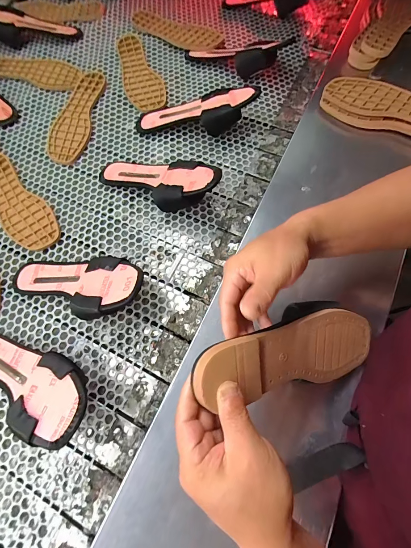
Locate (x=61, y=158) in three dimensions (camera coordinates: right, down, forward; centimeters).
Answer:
(-29.3, -23.6, 55.6)

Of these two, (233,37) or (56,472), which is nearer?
(56,472)

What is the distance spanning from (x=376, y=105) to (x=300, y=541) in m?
0.637

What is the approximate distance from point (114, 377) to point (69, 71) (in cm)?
70.6

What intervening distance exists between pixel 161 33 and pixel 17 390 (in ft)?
2.711

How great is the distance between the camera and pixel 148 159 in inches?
21.53

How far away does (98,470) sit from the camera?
1.198 ft

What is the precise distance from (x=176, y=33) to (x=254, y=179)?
1.551ft

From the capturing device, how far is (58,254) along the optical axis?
19.09 inches

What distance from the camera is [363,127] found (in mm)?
515

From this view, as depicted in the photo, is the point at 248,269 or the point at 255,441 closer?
the point at 255,441

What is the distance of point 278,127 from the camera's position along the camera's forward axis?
0.565m

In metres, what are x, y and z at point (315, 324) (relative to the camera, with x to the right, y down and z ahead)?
(0.121, 0.056, 0.299)

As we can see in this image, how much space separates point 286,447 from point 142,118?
2.133 ft

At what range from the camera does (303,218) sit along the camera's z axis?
29.0cm

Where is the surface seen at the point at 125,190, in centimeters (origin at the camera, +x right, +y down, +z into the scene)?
(-15.2, -15.9, 51.9)

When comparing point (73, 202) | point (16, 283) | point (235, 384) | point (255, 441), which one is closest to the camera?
point (255, 441)

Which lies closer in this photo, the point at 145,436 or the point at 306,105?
the point at 145,436

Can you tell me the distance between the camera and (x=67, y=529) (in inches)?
13.55

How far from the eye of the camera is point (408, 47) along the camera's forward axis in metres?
0.566

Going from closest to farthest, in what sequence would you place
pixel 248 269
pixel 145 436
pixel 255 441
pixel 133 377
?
1. pixel 255 441
2. pixel 248 269
3. pixel 145 436
4. pixel 133 377

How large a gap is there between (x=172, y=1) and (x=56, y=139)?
0.533 m

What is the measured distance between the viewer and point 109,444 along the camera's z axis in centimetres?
37.3
